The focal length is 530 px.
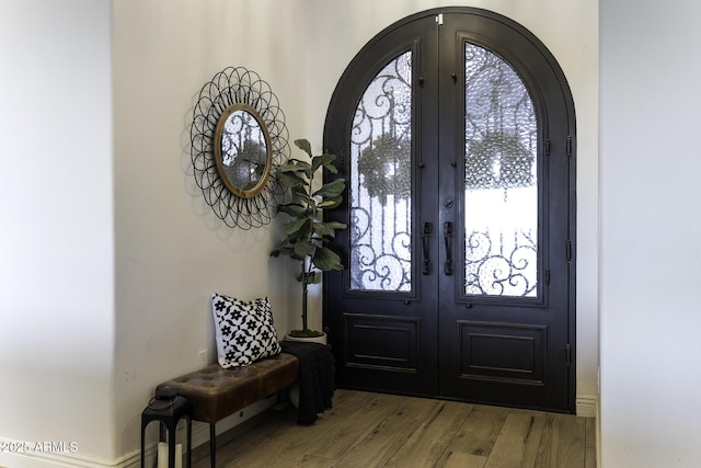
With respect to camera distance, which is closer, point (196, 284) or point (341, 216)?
point (196, 284)

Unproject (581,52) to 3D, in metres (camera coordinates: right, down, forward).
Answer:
(1.50, -1.18, 3.46)

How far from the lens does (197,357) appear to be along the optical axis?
2930 mm

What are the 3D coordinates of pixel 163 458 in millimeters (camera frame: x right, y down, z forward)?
(-825, 992, 2354)

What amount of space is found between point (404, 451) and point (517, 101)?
7.72ft

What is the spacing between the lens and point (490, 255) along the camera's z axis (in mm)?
3652

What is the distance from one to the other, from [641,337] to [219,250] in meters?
2.23

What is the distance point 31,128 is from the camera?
260cm

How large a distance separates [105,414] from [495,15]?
3369mm

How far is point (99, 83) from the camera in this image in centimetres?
243

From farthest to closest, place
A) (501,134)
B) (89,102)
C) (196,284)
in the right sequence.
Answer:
(501,134) → (196,284) → (89,102)

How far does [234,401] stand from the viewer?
261cm

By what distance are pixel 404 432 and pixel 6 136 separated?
8.81ft

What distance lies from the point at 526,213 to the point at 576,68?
0.99m

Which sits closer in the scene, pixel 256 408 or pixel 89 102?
pixel 89 102

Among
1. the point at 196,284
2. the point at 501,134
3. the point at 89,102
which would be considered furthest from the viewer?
the point at 501,134

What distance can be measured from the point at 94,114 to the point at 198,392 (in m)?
1.37

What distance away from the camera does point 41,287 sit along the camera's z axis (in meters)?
2.59

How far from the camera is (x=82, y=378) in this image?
2.48 metres

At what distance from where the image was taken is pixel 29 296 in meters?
2.62

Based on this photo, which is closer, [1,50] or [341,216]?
[1,50]

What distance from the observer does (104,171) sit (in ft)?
7.93

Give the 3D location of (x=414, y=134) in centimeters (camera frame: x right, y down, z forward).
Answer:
(46, -72, 385)
